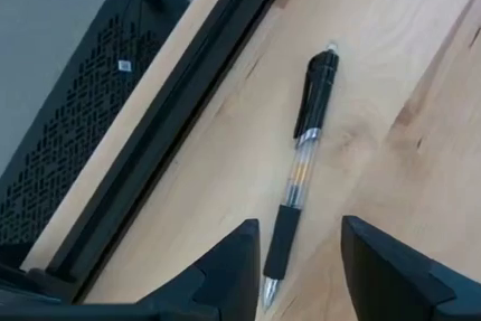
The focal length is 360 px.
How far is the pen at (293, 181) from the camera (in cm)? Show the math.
Real span ~ 14.2 cm
Opposite edges: (264, 306), (326, 47)
Apparent span = sqrt((326 - 264)**2 + (306 - 47)**2) = 266 px
Distance from the camera = focal length * real span / apparent span = 360 * 14.2 / 266 = 19.2 cm
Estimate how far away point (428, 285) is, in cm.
6.4
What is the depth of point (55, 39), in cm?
127.6
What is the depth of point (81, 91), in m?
0.526
